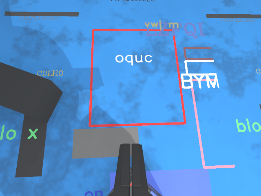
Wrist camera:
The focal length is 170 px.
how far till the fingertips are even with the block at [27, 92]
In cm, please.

6.7 cm

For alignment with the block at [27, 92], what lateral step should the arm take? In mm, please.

116 mm left

